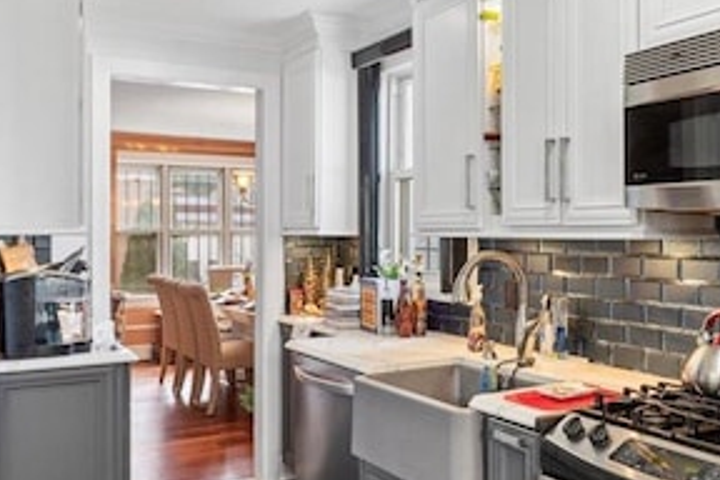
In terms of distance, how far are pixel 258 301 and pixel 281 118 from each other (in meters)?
1.05

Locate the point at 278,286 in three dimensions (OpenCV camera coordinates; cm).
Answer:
(-44, 26, 465)

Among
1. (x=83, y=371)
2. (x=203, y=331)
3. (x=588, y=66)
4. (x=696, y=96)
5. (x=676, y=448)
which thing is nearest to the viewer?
(x=676, y=448)

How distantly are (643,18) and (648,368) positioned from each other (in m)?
1.11

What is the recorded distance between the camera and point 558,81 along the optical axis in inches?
99.8

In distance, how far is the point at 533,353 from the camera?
9.42 ft

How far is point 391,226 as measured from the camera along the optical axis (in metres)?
4.30

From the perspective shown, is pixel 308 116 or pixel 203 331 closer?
pixel 308 116

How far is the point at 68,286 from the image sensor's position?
325cm

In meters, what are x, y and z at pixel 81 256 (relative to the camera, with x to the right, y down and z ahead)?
(-1.12, 0.06, 3.45)

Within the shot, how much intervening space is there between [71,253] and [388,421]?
1626 millimetres

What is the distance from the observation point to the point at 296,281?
4692mm

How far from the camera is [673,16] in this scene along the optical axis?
82.9 inches

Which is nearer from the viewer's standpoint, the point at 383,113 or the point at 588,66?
the point at 588,66

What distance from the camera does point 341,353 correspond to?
10.5 ft

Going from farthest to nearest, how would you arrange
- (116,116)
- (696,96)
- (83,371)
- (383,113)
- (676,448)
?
1. (116,116)
2. (383,113)
3. (83,371)
4. (696,96)
5. (676,448)

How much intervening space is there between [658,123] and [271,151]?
294 centimetres

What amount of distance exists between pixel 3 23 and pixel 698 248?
8.48ft

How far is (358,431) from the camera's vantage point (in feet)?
9.10

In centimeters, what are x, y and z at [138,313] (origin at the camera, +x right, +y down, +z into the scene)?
(-233, 78, 902)

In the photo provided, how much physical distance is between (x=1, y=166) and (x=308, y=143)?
5.50 feet

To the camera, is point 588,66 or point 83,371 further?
point 83,371

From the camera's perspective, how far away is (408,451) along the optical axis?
8.23 feet
